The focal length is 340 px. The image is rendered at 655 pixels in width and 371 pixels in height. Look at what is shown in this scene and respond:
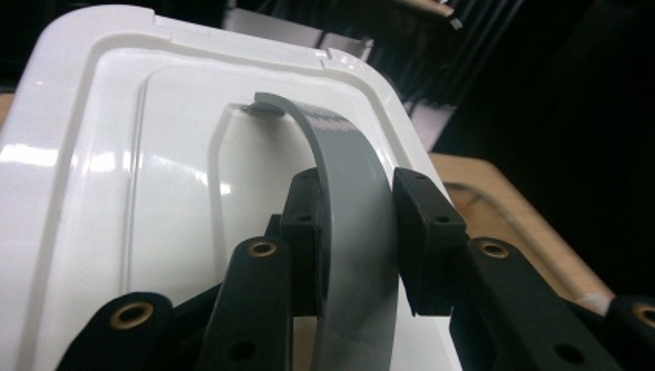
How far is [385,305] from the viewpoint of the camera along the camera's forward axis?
8.7 centimetres

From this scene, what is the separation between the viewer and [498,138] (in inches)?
59.68

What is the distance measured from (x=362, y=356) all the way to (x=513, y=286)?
0.135 ft

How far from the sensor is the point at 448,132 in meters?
1.717

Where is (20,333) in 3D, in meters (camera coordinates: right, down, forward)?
(-0.082, 0.040, 0.089)

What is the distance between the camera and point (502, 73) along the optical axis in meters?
1.498

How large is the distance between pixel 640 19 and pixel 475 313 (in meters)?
1.557

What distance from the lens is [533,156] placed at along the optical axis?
1.381 m

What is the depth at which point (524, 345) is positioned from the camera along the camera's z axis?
49 millimetres

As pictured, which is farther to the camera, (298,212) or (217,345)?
(298,212)

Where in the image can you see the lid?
[116,155]

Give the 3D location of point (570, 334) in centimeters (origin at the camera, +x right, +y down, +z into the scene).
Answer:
(3.7, 2.3, 5.1)

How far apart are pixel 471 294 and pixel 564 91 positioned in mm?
1561

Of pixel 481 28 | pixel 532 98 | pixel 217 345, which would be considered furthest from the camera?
pixel 532 98

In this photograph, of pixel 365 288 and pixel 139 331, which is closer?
pixel 139 331

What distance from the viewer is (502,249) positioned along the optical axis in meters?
0.074

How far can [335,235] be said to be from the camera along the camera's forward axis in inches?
3.25

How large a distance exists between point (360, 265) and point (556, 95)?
1.567 meters
